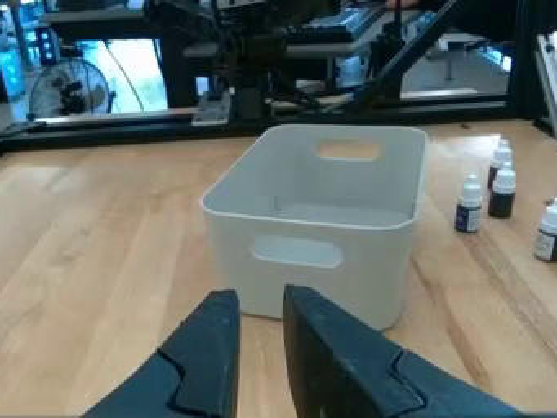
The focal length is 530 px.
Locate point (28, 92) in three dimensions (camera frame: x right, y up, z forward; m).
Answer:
(-1.911, 0.895, 3.820)

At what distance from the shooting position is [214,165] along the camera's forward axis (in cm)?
65.1

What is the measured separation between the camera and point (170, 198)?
568mm

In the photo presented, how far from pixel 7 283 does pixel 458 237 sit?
0.384 metres

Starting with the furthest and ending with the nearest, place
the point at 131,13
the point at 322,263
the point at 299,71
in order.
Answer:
the point at 131,13
the point at 299,71
the point at 322,263

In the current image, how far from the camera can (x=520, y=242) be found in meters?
0.462

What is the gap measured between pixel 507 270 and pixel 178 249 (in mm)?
264

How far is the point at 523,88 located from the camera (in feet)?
2.439

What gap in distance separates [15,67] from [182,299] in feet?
13.049

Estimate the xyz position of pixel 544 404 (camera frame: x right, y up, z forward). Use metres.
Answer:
(0.142, -0.106, 0.306)

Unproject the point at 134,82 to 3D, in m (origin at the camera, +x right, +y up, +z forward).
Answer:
(-0.960, 0.841, 3.419)

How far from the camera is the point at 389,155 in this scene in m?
0.478

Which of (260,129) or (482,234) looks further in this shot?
(260,129)

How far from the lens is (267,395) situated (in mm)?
310

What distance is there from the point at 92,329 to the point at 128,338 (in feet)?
0.103

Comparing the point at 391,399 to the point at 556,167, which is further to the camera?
the point at 556,167

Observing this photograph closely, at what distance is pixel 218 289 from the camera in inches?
15.94

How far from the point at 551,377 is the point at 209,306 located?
0.293m

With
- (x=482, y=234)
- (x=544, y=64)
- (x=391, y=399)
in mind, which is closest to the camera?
(x=391, y=399)

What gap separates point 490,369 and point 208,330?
291 millimetres

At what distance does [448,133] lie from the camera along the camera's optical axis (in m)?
0.726

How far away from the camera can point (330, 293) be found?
342mm

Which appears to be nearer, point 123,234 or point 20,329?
point 20,329
